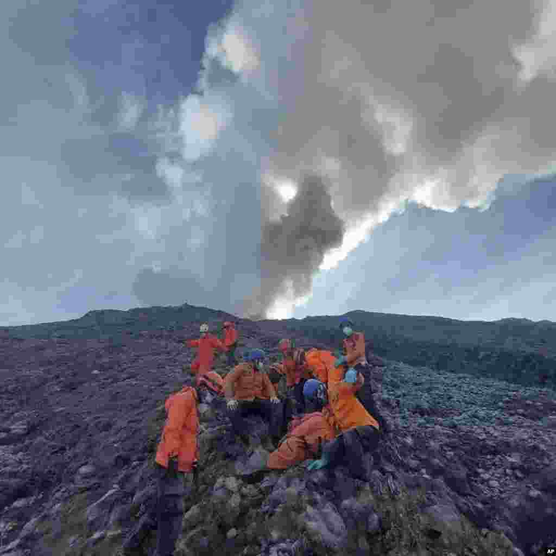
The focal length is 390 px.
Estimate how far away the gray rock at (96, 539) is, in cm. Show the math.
Edges: (89, 545), (104, 532)
Actual size ≈ 31.6 cm
Apparent size = √((104 − 89)² + (545 − 532)²) = 20 px
Distance = focal length × actual size ÷ apparent size = 390 × 31.6 ÷ 20 = 616.2 cm
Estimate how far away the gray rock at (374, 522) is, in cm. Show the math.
Edges: (373, 513), (373, 533)
Actual size ≈ 29.3 cm
Apparent size = 533 − 513 = 20 px
Distance = focal length × actual size ÷ apparent size = 390 × 29.3 ÷ 20 = 571.4 cm
